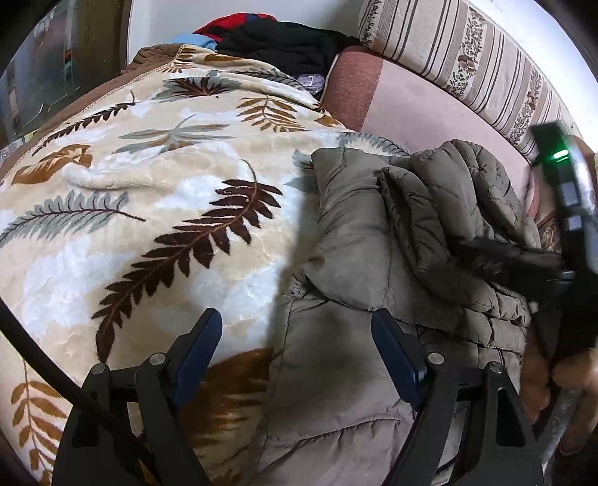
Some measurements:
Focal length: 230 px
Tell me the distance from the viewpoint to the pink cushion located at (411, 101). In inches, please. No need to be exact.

15 in

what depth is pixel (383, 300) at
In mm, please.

141 mm

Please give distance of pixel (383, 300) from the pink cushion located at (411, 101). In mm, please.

485 mm

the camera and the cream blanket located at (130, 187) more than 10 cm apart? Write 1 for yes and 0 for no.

1

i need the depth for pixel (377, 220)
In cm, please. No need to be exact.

17 cm

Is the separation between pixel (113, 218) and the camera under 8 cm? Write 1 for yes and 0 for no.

0

